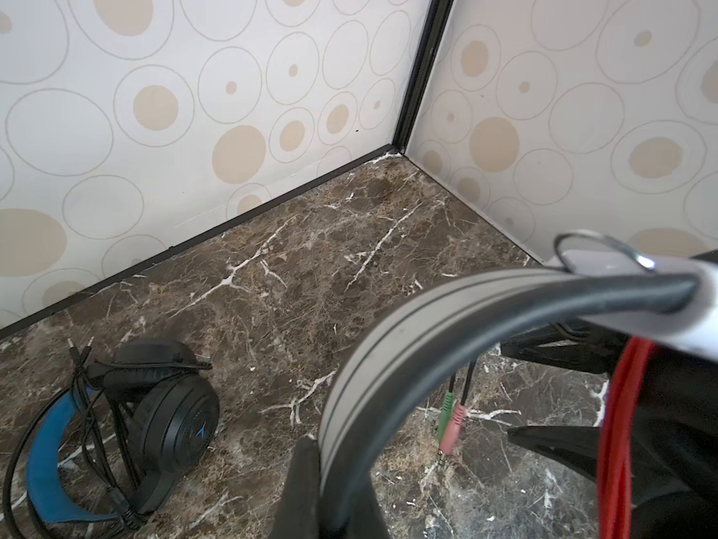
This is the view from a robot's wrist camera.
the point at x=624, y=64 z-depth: 51.4 centimetres
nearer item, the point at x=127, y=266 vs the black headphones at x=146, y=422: the black headphones at x=146, y=422
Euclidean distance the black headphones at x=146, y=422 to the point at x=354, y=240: 41.9 centimetres
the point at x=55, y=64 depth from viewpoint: 31.3 centimetres
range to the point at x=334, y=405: 8.0 centimetres
